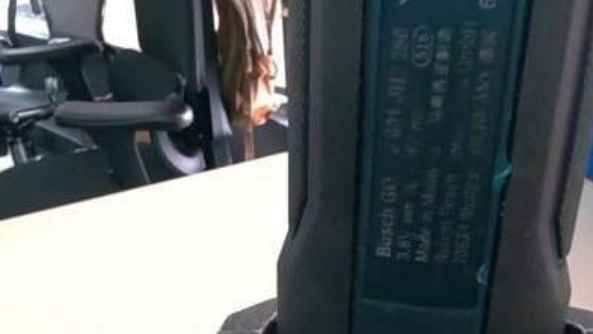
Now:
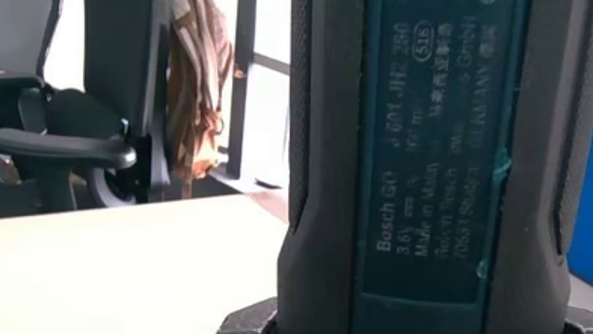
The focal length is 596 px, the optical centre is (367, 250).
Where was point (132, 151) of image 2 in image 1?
[188, 110]
